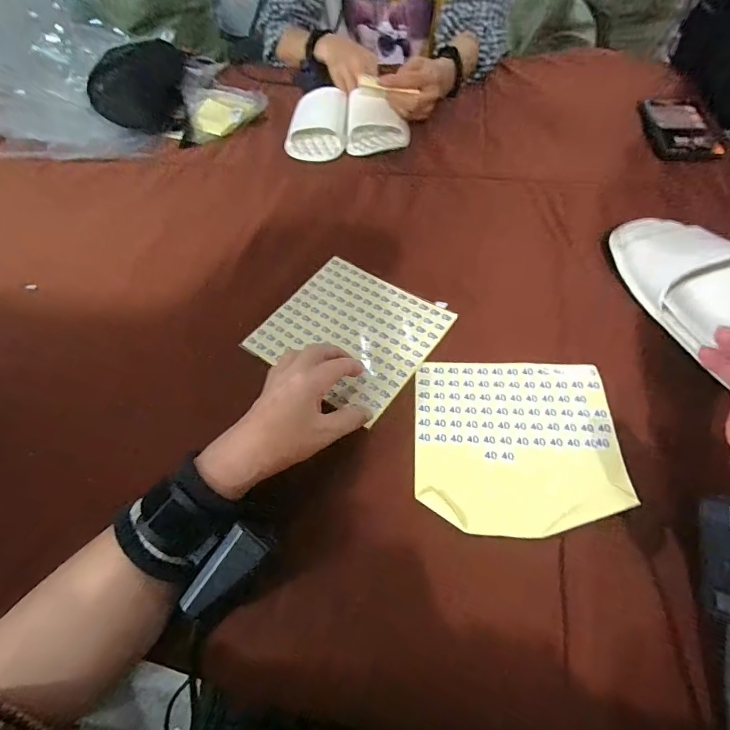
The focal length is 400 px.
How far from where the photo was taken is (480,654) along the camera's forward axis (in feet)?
0.897

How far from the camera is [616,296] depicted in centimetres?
41.8

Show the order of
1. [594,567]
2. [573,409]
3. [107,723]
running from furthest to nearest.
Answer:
[573,409]
[594,567]
[107,723]

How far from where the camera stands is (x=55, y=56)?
750 millimetres

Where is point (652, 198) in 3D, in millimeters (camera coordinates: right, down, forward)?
(370, -214, 507)

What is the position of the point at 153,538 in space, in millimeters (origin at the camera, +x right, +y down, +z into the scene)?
(-138, 113, 260)

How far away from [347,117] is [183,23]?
5.006 ft

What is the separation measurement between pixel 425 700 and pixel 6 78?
3.422 ft

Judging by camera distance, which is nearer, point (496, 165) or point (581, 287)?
point (581, 287)

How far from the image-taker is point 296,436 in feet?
0.974

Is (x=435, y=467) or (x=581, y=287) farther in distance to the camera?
(x=581, y=287)

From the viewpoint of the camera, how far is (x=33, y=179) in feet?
2.063

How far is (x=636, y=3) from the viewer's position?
1.565 meters

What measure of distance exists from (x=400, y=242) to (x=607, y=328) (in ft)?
0.841

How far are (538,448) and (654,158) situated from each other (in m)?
0.486

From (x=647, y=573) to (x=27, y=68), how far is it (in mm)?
1144

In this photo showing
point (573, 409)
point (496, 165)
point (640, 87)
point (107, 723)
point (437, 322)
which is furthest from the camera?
point (640, 87)

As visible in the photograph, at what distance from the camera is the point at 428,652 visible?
27.7 cm

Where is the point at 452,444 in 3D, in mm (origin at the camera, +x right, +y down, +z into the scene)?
(76, 69, 344)

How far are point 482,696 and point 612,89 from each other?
864 mm

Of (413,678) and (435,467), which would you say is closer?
(413,678)

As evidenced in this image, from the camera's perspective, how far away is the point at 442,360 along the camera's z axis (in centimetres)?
39.4

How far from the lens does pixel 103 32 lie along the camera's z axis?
0.824 m
